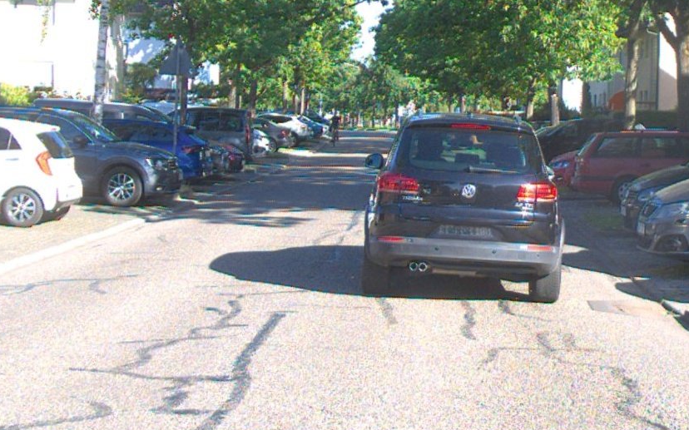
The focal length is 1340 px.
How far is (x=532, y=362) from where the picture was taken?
9.05 meters

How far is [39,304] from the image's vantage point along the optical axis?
40.6 ft

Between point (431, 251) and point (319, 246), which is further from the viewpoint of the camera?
point (319, 246)

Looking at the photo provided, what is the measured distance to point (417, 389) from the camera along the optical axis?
26.6 feet

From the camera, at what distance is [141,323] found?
11.0m

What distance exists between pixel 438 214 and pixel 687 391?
3.62m

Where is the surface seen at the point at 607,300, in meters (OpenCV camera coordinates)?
(2.57, 0.80, 13.00)

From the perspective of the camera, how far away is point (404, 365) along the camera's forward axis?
29.1 feet

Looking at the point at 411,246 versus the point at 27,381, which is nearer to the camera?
the point at 27,381

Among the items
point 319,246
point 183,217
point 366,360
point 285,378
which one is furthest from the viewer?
point 183,217

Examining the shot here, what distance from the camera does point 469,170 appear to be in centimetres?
1133

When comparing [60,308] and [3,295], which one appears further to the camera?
[3,295]

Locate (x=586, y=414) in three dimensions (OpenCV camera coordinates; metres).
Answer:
(1.33, 1.05, 7.40)

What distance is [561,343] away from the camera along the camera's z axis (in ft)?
33.1

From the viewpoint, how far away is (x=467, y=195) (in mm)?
11361

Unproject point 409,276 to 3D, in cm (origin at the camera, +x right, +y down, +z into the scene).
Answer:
(58, 52, 1197)

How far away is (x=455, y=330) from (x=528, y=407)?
9.89 feet

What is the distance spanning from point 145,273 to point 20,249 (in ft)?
11.4

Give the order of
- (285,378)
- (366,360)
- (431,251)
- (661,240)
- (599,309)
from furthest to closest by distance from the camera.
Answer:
(661,240)
(599,309)
(431,251)
(366,360)
(285,378)

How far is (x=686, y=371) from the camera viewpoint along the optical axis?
877 centimetres

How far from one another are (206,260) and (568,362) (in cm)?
754

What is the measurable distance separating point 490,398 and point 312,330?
2.90 m

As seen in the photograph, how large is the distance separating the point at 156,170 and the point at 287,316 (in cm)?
1402
